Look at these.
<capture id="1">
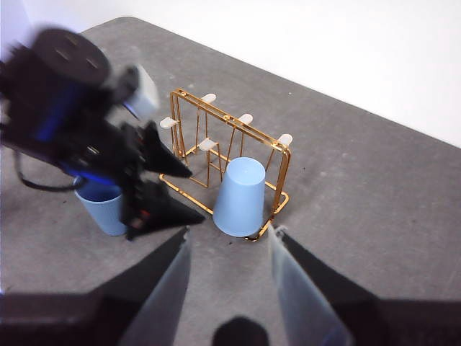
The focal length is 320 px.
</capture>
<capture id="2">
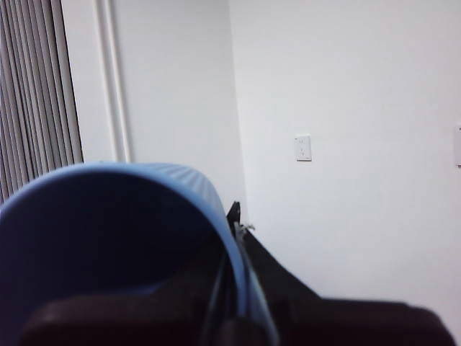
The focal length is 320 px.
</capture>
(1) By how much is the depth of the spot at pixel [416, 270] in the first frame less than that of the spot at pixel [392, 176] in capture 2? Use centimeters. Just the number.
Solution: 48
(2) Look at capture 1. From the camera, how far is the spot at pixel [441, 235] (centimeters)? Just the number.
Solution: 59
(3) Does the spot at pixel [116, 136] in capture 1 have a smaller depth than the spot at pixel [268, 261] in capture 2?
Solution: No.
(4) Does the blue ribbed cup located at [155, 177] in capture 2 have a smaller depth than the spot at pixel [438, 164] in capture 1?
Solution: Yes.
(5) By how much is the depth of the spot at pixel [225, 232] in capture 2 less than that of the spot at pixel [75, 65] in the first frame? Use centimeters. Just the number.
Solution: 16
